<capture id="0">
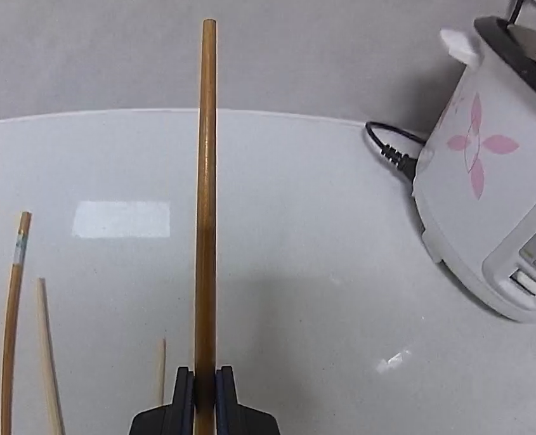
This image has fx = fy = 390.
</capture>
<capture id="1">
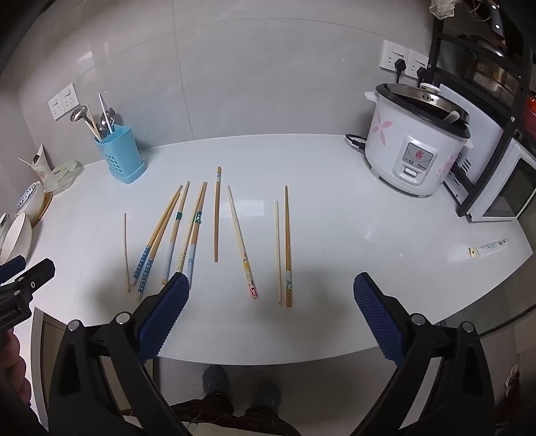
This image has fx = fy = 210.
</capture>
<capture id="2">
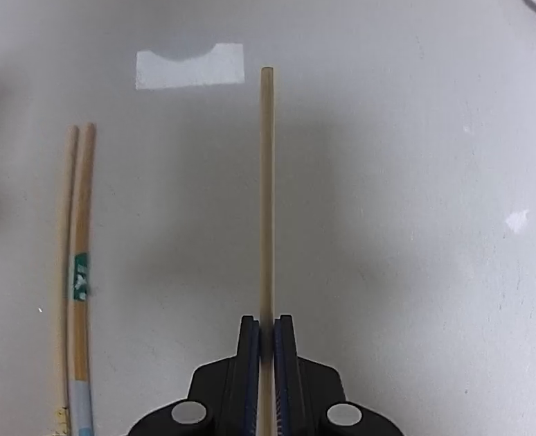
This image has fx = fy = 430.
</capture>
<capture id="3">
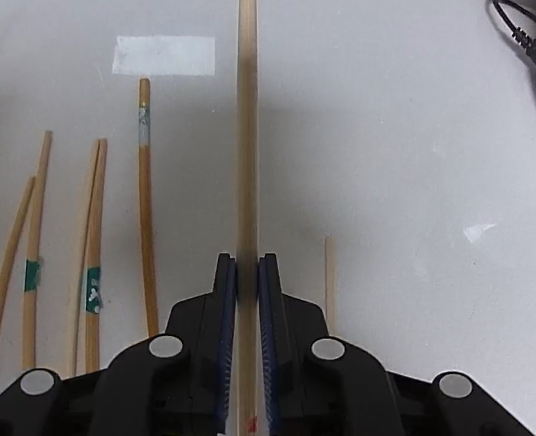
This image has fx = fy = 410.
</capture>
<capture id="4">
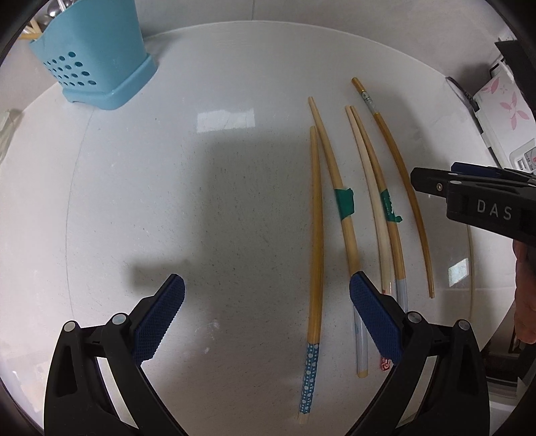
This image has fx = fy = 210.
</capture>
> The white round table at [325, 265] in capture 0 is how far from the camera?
323 mm
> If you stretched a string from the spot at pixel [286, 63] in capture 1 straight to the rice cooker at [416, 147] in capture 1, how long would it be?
353 mm
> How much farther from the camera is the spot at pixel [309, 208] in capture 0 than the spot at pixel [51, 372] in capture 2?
148 mm
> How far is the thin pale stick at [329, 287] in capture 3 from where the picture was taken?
258 mm
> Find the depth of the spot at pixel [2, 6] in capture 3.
281 mm
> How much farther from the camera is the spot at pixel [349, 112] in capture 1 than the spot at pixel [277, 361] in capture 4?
393 mm
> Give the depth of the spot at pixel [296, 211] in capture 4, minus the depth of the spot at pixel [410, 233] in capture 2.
-106 mm
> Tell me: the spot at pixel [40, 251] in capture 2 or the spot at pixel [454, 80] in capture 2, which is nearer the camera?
the spot at pixel [40, 251] in capture 2
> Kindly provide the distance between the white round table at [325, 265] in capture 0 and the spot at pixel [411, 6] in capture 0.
284 mm
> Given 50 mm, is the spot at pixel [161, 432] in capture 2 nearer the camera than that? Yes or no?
no
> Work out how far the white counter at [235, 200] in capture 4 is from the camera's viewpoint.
137 mm
